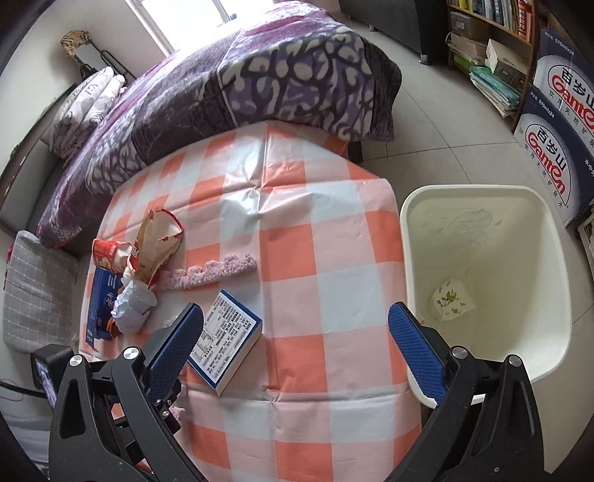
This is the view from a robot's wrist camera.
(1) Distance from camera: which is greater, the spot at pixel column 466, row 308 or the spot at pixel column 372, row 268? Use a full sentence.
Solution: Out of the spot at pixel column 466, row 308 and the spot at pixel column 372, row 268, the one further from the camera is the spot at pixel column 466, row 308.
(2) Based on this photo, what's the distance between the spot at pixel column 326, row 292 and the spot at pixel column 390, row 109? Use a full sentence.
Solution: The actual distance between the spot at pixel column 326, row 292 and the spot at pixel column 390, row 109 is close to 39.9 centimetres.
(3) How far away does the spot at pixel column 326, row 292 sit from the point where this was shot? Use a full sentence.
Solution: By my estimate, the spot at pixel column 326, row 292 is 20.5 centimetres from the camera.
